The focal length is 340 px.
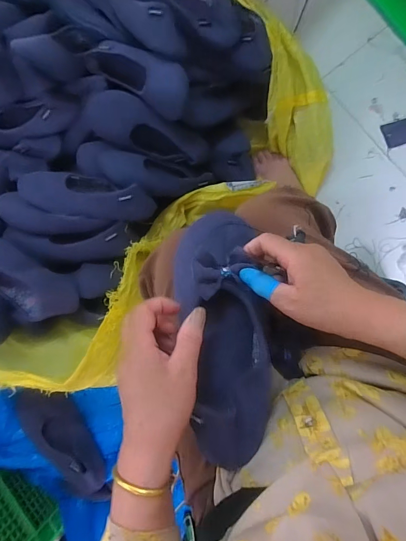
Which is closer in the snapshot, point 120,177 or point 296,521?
point 296,521

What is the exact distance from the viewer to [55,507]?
0.834 m

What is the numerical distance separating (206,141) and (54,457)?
755 mm

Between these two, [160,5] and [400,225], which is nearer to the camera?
[160,5]

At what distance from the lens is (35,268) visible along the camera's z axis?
2.069 ft

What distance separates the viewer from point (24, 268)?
0.624 m

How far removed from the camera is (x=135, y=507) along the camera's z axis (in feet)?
0.872

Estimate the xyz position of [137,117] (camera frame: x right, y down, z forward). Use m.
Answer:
(-0.131, -0.308, 0.676)

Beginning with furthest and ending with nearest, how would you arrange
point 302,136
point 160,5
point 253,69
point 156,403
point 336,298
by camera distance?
1. point 302,136
2. point 253,69
3. point 160,5
4. point 336,298
5. point 156,403

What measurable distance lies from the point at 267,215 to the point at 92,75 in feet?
1.714

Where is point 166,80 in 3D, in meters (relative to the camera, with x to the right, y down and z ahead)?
(-0.069, -0.360, 0.639)

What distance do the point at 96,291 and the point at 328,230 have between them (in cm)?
44.0

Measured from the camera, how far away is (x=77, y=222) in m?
0.664

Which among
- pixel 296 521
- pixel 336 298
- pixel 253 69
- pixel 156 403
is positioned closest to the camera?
pixel 296 521

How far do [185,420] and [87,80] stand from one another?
68.9 cm

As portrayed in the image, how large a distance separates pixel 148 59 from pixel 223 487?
2.297 feet

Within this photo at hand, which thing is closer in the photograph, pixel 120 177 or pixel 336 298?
pixel 336 298

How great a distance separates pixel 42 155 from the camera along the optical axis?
2.363 ft

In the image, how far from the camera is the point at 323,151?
2.530 feet

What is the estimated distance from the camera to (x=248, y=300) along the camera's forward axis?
1.120ft

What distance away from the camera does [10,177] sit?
697 millimetres

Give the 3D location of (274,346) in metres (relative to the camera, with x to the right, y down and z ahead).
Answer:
(0.084, 0.090, 0.396)

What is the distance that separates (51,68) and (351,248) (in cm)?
75.2
